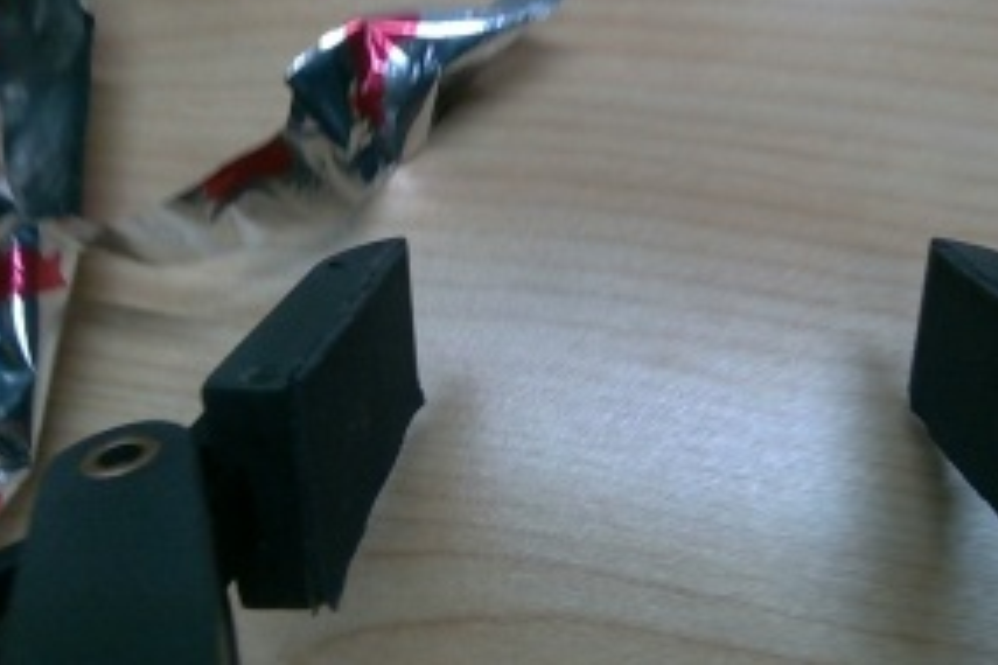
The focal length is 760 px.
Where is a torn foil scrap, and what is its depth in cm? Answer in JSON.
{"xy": [365, 78], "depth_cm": 12.4}
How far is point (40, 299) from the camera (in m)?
0.103
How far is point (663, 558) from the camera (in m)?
0.102
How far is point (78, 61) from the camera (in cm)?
12.7
